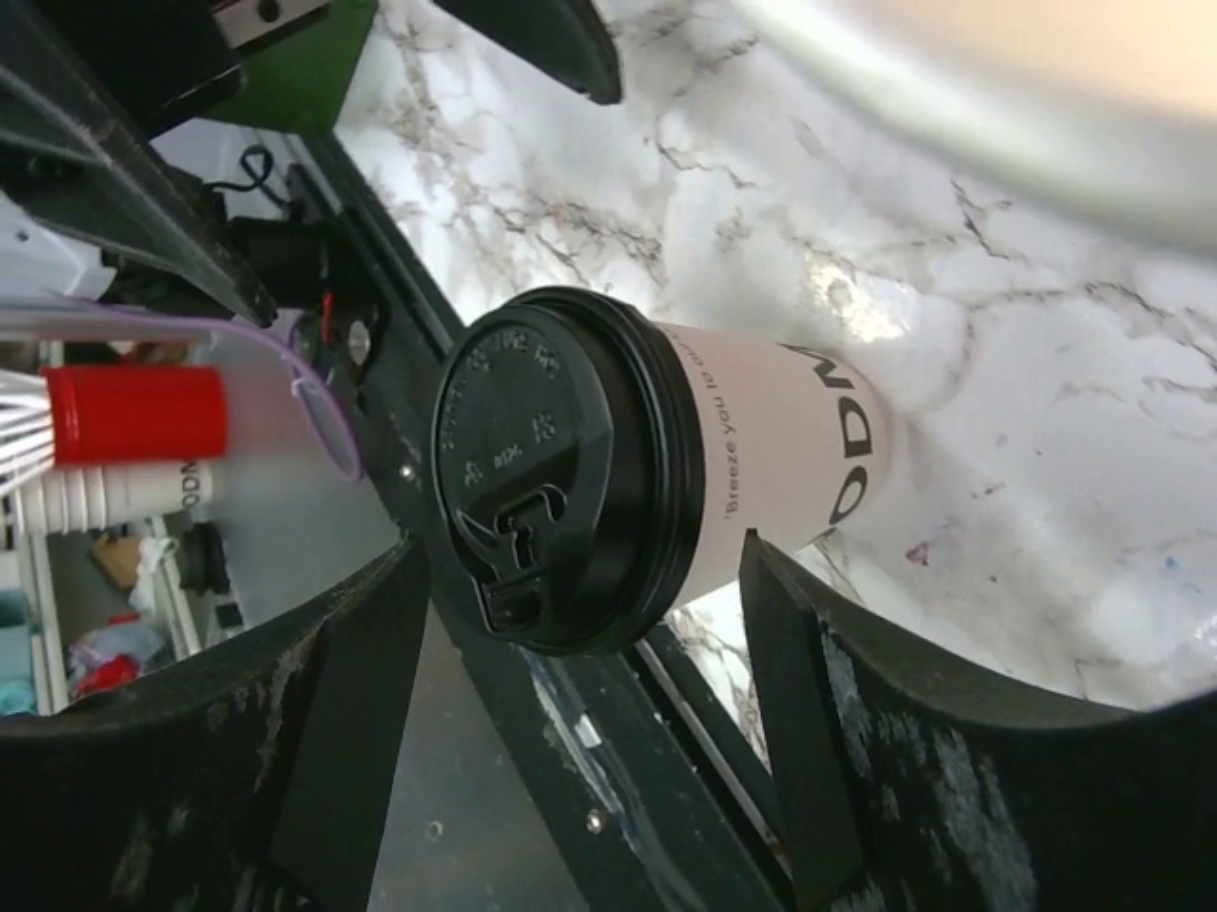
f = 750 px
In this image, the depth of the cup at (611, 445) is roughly 14.7 centimeters.
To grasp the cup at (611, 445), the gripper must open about 10.7 centimeters.
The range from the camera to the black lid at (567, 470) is 16.1 centimeters.
